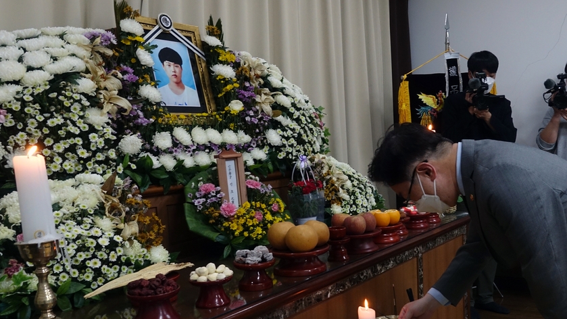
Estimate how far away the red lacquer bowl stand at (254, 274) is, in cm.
135.8
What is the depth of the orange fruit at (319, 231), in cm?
152.3
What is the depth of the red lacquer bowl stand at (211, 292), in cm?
123.2
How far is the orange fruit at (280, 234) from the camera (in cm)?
151.0
